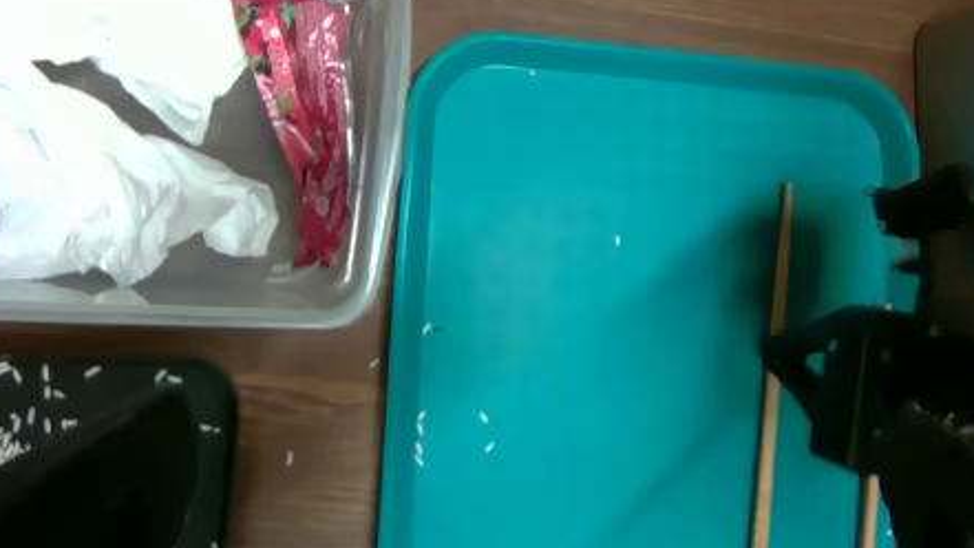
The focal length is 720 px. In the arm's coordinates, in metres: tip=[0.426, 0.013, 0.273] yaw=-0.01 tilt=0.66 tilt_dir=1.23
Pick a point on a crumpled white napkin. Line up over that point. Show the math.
Crumpled white napkin: pixel (56, 104)
Going straight down, the gripper lands at: (405, 326)
Gap right in the image ~ -0.155 m
Gap up in the image ~ 0.095 m
Image right, in the arm's axes = (cos(yaw), sin(yaw)) = (cos(-0.01), sin(-0.01)) = (1.000, -0.010)
Image up, in the arm's axes = (-sin(yaw), cos(yaw)) = (0.010, 1.000)
Move = gap right * image right + gap up * image up = -0.155 * (1.000, -0.010) + 0.095 * (0.010, 1.000) = (-0.154, 0.097) m
Target = tip + move = (0.426, 0.013) + (-0.154, 0.097) = (0.272, 0.110) m
Distance to move = sqrt((-0.154)**2 + 0.097**2) = 0.182 m
Lined up before the move (within 0.02 m)? 0.182 >= 0.02, so no
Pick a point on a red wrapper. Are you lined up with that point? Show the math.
Red wrapper: pixel (305, 104)
Going straight down, the gripper lands at: (405, 326)
Gap right in the image ~ -0.052 m
Gap up in the image ~ 0.102 m
Image right, in the arm's axes = (cos(yaw), sin(yaw)) = (cos(-0.01), sin(-0.01)) = (1.000, -0.010)
Image up, in the arm's axes = (-sin(yaw), cos(yaw)) = (0.010, 1.000)
Move = gap right * image right + gap up * image up = -0.052 * (1.000, -0.010) + 0.102 * (0.010, 1.000) = (-0.051, 0.103) m
Target = tip + move = (0.426, 0.013) + (-0.051, 0.103) = (0.375, 0.116) m
Distance to move = sqrt((-0.051)**2 + 0.103**2) = 0.115 m
Lined up (within 0.02 m)? 0.115 >= 0.02, so no
